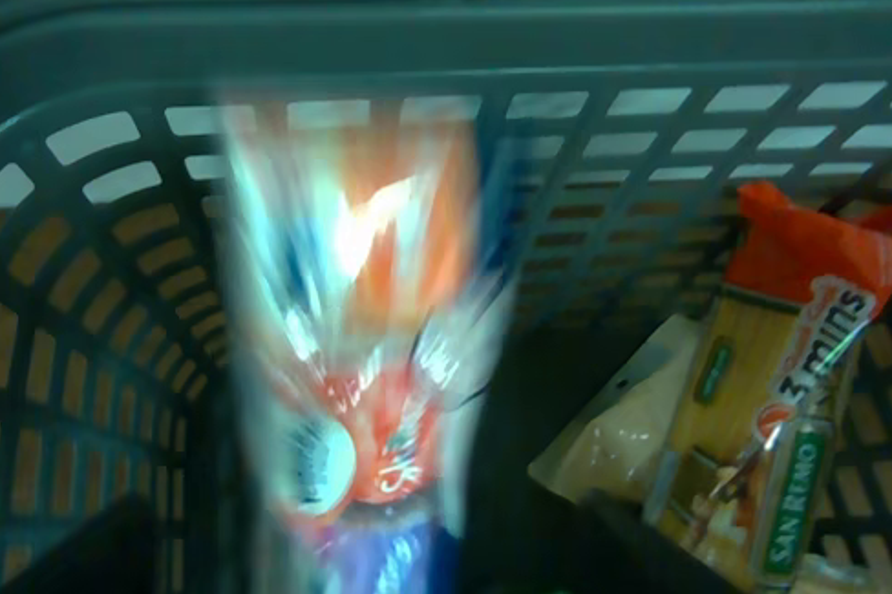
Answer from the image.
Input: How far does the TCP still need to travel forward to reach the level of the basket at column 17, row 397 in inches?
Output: 3.4 inches.
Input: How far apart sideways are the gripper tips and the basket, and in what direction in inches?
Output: Left by 4.7 inches.
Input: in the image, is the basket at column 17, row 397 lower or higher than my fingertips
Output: Higher.
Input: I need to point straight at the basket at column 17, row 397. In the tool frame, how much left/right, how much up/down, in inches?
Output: Left by 4.7 inches; down by 1.4 inches.
